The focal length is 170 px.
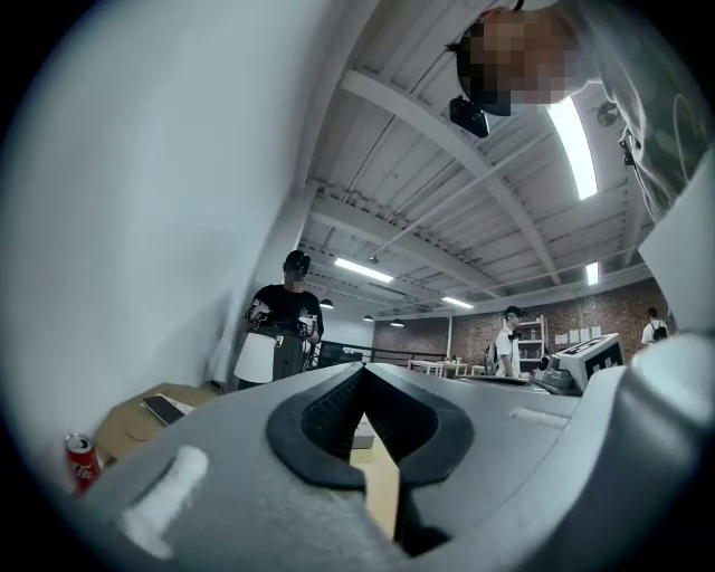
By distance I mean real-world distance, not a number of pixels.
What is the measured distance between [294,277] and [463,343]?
5.442 metres

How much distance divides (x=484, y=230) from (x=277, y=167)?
2822 millimetres

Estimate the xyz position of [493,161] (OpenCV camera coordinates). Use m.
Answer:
(1.356, -1.234, 1.194)

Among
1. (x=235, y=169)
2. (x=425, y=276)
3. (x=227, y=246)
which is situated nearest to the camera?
(x=235, y=169)

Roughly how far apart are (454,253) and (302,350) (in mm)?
3207

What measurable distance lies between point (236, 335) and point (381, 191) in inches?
87.91

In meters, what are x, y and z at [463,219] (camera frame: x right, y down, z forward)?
(1.530, -0.944, 2.142)

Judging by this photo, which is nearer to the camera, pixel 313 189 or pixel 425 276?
pixel 313 189

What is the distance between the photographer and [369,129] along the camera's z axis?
4.154ft

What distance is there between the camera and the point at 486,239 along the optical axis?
7.840ft

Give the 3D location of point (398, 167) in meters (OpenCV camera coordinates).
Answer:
(0.445, -1.297, 1.621)

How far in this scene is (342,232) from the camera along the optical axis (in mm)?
3067

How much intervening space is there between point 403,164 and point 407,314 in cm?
461.7

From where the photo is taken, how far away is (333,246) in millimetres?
3619

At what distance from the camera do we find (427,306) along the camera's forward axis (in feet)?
16.715

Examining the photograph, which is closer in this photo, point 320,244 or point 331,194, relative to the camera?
point 331,194

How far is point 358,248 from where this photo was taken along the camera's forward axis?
3517 millimetres

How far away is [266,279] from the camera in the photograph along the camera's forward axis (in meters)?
1.430

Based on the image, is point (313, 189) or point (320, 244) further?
point (320, 244)

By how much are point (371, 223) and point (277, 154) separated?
68.01 inches

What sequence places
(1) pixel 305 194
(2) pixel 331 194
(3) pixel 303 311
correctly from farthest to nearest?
(2) pixel 331 194, (1) pixel 305 194, (3) pixel 303 311

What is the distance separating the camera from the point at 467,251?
112.49 inches

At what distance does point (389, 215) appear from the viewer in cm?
240.8
